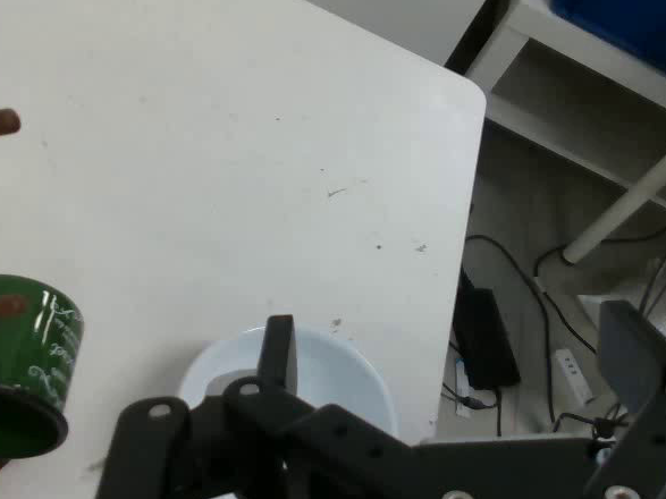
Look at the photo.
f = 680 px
The camera's distance to the spot at pixel (462, 200) is greater than its distance to the spot at pixel (360, 328) by 14.1 cm.
Between the spot at pixel (309, 209) and the spot at pixel (450, 419), the one lying at greater depth is the spot at pixel (450, 419).
From where the picture was taken, the spot at pixel (244, 73) is about 73.4 cm away.
Relative to the camera, the spot at pixel (472, 53) sits at a depth of 158.7 cm.
The spot at pixel (638, 77) is at a depth of 126.0 cm.
